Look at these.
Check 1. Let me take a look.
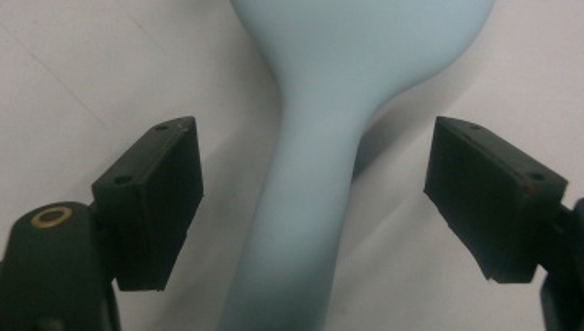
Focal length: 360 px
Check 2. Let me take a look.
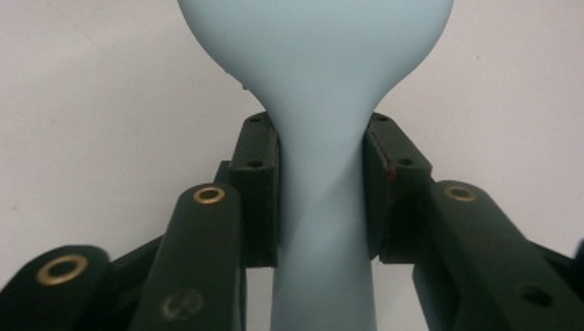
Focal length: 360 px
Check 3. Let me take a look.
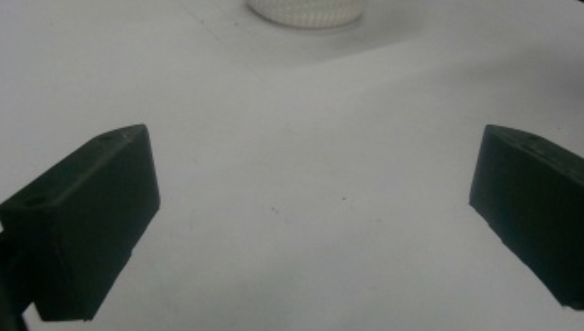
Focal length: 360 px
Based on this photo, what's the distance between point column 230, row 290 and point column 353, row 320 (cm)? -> 5.5 centimeters.
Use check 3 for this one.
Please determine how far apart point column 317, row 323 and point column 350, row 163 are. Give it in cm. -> 10.1 centimeters.
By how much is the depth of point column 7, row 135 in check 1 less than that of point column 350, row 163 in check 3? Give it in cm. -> 11.3 centimeters.
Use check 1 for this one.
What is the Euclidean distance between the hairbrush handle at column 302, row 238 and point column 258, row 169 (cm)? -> 3.6 centimeters.
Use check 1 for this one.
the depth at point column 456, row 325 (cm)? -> 11.3 centimeters.
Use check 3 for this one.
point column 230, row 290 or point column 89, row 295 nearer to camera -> Point column 89, row 295.
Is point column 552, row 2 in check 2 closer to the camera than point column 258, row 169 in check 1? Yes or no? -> No.
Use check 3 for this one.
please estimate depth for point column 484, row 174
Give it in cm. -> 8.4 centimeters.
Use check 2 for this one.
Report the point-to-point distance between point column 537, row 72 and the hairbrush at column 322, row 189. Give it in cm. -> 22.9 centimeters.
